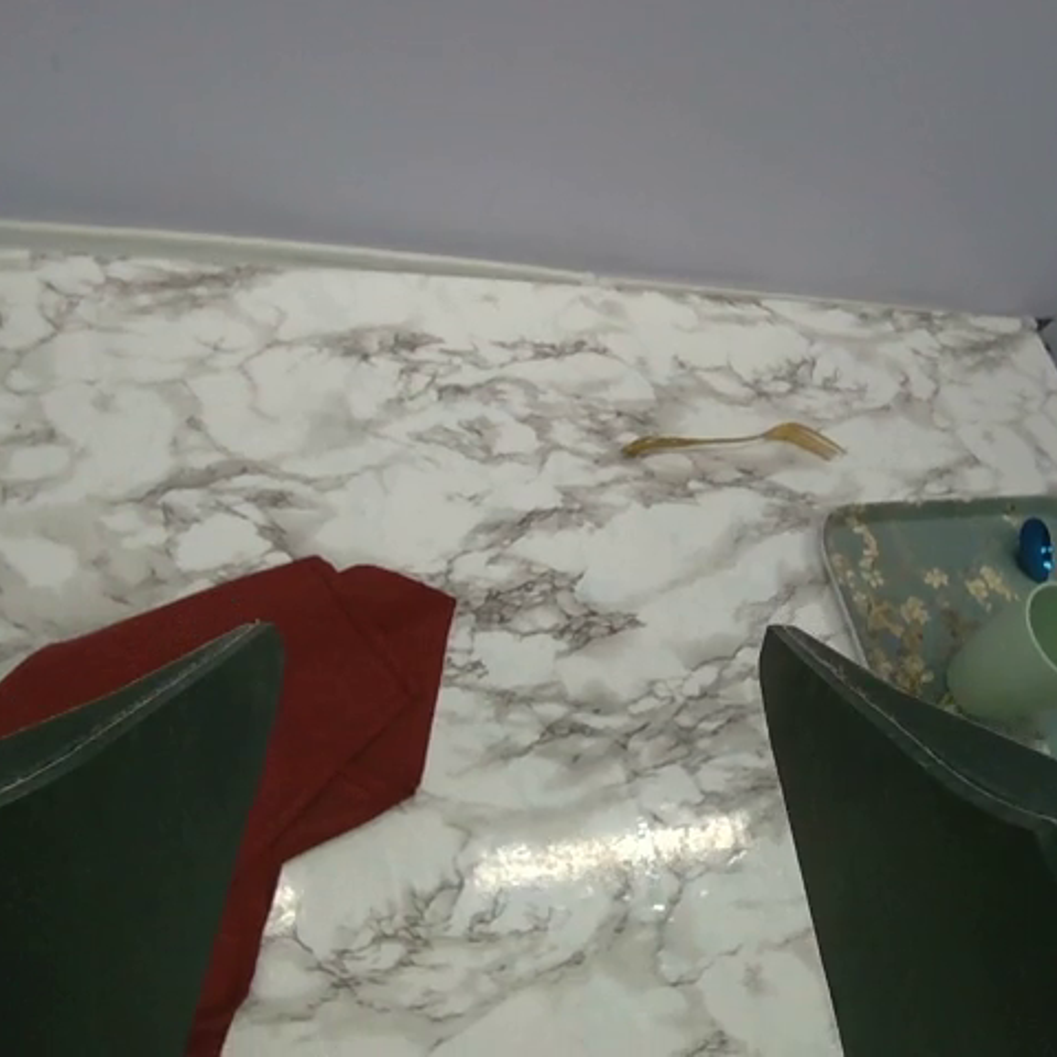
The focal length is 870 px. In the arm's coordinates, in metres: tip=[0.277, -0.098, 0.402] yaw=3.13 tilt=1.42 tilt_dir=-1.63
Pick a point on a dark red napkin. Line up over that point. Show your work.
Dark red napkin: pixel (364, 628)
Spot straight below the gripper: (343, 926)
Offset right in the picture ≈ -0.007 m (measured parallel to the ground, though from here the point appears right of the landing spot)
Offset up in the picture ≈ 0.175 m
Picture right, in the arm's axes = (cos(yaw), sin(yaw)) = (cos(3.13), sin(3.13)) = (-1.000, 0.012)
Picture up, in the arm's axes = (-sin(yaw), cos(yaw)) = (-0.012, -1.000)
Move = offset right × picture right + offset up × picture up = -0.007 × (-1.000, 0.012) + 0.175 × (-0.012, -1.000) = (0.005, -0.175) m
Target = tip + move = (0.277, -0.098) + (0.005, -0.175) = (0.282, -0.273) m
Length of the move = √(0.005² + (-0.175)²) = 0.175 m
Lined up before the move (within 0.02 m)? 0.175 ≥ 0.02, so no
